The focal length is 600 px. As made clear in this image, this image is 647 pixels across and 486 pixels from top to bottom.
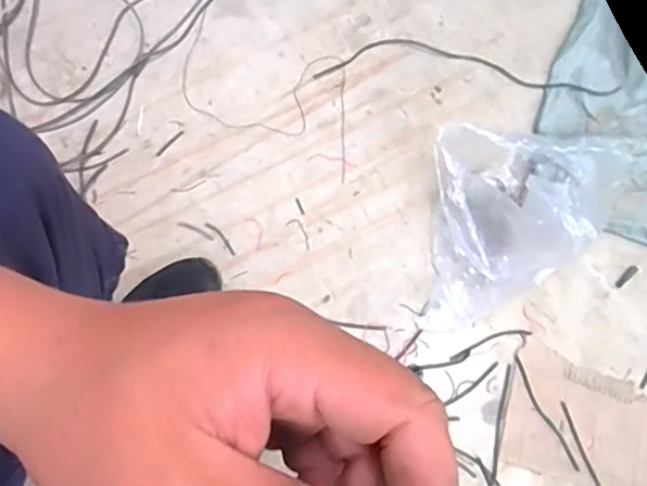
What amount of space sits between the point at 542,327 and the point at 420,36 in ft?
1.552

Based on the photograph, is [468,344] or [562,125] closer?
[468,344]

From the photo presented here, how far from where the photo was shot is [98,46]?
0.901 meters

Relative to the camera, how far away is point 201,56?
2.932ft

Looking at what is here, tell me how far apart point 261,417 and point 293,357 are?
1.8 cm

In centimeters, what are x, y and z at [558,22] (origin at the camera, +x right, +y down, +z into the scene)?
(37.2, -34.9, 95.4)

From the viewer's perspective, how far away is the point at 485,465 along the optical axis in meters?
0.720

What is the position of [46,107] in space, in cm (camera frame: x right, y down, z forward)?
(-39.3, -19.2, 85.5)

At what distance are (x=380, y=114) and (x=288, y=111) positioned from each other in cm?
13.5

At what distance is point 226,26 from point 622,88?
2.011ft

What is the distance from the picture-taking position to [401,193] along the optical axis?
838 millimetres

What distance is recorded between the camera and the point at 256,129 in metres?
0.863

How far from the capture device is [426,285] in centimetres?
79.2

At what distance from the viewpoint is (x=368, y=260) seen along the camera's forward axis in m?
0.791

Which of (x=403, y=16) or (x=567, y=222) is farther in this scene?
(x=403, y=16)

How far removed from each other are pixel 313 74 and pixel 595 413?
1.970 feet

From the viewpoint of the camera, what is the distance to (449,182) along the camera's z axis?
66.3cm

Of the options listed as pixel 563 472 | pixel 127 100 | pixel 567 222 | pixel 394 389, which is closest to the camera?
pixel 394 389

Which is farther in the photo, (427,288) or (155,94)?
(155,94)

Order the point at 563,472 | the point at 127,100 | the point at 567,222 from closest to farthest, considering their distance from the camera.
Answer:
the point at 567,222 < the point at 563,472 < the point at 127,100

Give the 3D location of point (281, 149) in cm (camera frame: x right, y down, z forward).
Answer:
(-5.9, -13.2, 85.0)

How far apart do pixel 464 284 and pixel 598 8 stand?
553 mm

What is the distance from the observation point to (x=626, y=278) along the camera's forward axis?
2.678 ft
